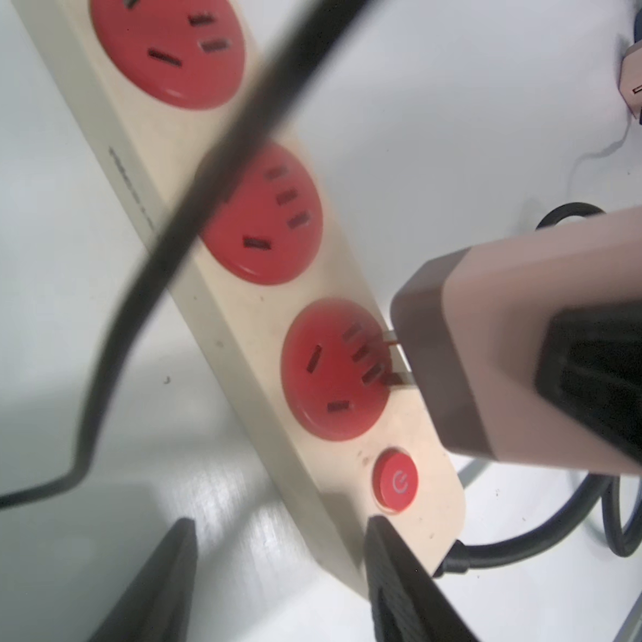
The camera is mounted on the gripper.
Query: Suppose the picture is mirrored top-to-bottom. Is the power strip then to the right or left of the red button @ <394, 467>?
Result: left
Query: If the power strip were shoved sideways into the red button @ <394, 467>, which side of the power strip would take the hit, right or left, as the camera sees it?
Result: right
